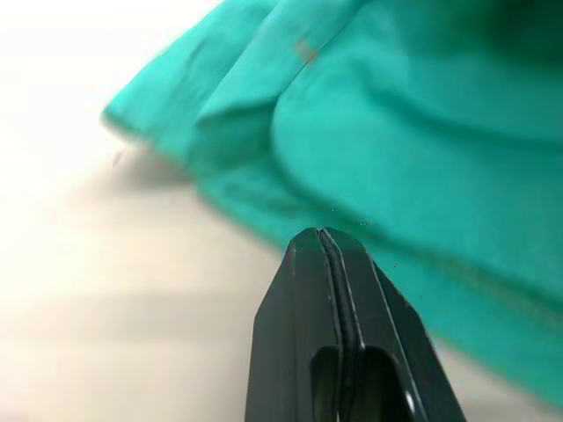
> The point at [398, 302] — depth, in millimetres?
67 millimetres.
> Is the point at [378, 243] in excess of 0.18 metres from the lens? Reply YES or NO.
NO
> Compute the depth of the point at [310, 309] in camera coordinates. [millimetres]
Somewhere near 61 millimetres.
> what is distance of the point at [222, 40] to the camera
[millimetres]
About 131 millimetres.
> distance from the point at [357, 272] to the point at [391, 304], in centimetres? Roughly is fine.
roughly 1 centimetre
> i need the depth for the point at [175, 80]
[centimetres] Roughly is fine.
12 centimetres or so.
